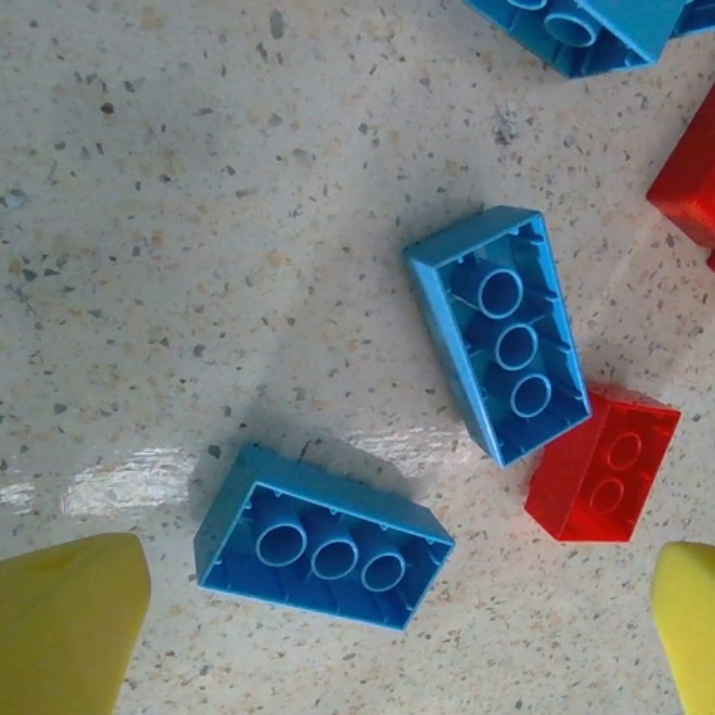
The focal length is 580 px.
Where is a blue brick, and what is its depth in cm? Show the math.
Pixel: (323, 536)
Opposite edges: (209, 509), (428, 587)
Size in the image = √((428 - 209)² + (587 - 509)²) = 232 px
Actual size ≈ 6.6 cm
Depth = focal length × actual size / size in the image = 580 × 6.6 / 232 = 16.5 cm
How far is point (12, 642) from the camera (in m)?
0.063
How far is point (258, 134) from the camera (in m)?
0.135
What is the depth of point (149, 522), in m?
0.155
